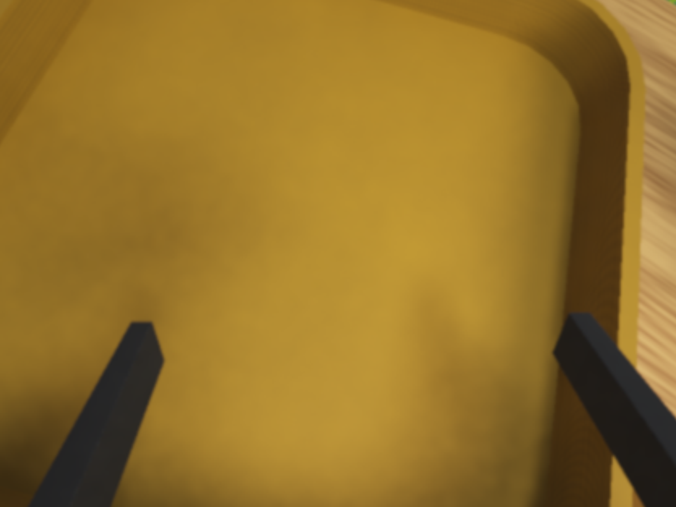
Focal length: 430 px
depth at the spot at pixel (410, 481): 17.7 cm
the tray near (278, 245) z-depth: 20.1 cm
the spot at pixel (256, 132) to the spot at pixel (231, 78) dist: 3.6 cm
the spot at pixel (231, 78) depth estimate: 22.7 cm
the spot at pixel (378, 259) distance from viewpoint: 20.4 cm
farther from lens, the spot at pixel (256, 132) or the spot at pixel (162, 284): The spot at pixel (256, 132)
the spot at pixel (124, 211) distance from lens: 19.8 cm
